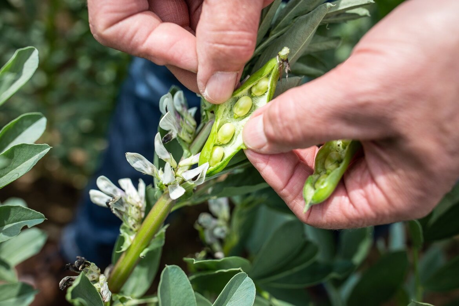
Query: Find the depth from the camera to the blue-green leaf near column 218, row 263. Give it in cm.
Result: ~30 cm.
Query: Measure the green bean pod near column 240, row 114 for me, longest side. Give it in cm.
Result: ~6 cm.
